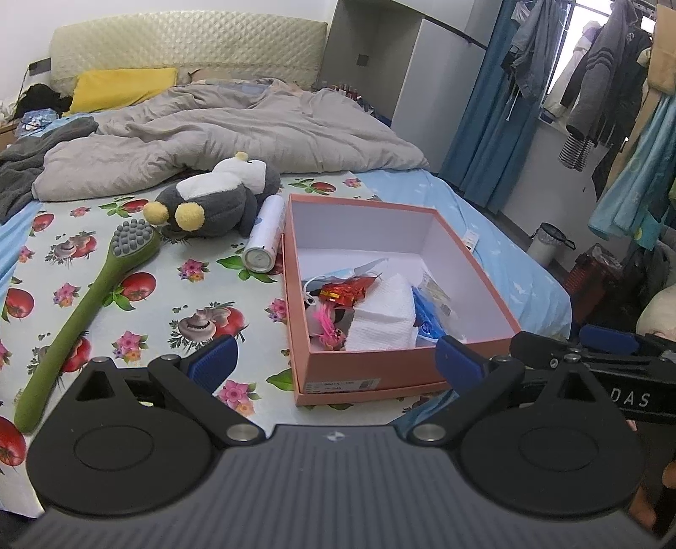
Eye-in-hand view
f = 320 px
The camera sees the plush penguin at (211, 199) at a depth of 521 mm.
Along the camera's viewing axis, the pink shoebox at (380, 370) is 347 mm out.
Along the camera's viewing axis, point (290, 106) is 1128 mm out.
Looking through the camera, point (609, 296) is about 1234 mm away.
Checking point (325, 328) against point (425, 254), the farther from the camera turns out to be point (425, 254).
